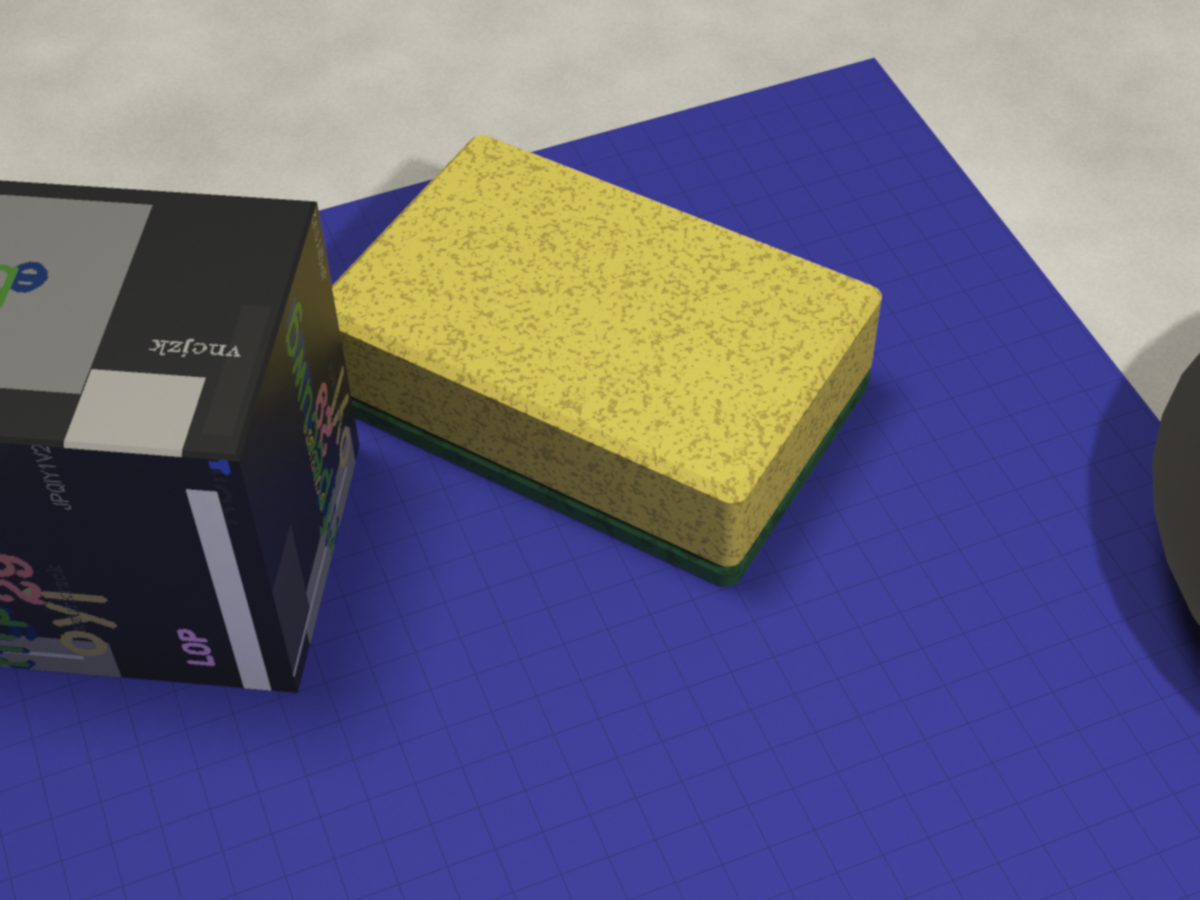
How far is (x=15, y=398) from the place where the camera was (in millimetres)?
321

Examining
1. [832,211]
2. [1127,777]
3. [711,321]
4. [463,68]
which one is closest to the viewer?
[1127,777]

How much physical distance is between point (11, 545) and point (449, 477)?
0.098 meters

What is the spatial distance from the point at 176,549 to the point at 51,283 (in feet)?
0.176

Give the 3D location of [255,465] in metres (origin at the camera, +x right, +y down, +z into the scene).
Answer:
(-0.059, 0.003, 0.323)

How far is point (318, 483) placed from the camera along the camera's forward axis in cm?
37.1

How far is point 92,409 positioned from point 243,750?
7.9cm

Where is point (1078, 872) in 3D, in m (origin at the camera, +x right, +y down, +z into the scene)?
(0.087, 0.077, 0.342)

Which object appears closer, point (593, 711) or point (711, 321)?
point (593, 711)

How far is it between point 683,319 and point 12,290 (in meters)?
0.134

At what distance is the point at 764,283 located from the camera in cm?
39.6

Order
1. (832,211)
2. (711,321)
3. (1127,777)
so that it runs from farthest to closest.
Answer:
1. (832,211)
2. (711,321)
3. (1127,777)

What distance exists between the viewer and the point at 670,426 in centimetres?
37.1

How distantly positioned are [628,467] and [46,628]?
116mm

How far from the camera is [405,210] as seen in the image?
1.353 ft

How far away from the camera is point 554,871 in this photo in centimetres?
34.3

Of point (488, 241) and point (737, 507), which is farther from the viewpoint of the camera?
point (488, 241)

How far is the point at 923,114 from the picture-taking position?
1.576 feet

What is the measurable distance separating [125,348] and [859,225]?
194 mm

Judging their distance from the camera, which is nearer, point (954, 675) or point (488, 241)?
point (954, 675)

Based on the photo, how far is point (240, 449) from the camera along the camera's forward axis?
31.3 cm

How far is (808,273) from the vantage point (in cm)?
39.7

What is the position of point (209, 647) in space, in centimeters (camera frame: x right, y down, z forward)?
(-7.5, 3.8, 35.8)
